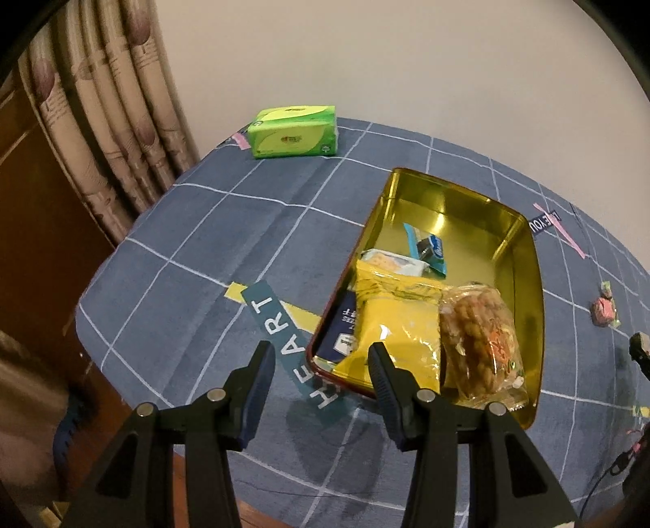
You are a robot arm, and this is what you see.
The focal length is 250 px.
Comparing the spot at x=314, y=252 and the spot at x=264, y=102, the more distant object is the spot at x=264, y=102.
Between the spot at x=129, y=373 and the spot at x=370, y=118, the one that comes first in depth is the spot at x=129, y=373.
The spot at x=242, y=412 is at a depth of 6.7 centimeters.
Comparing the spot at x=508, y=298 with the spot at x=259, y=479, the object at greater depth is the spot at x=508, y=298.
From the spot at x=508, y=298 to the spot at x=314, y=252 it is 21.4 centimeters.
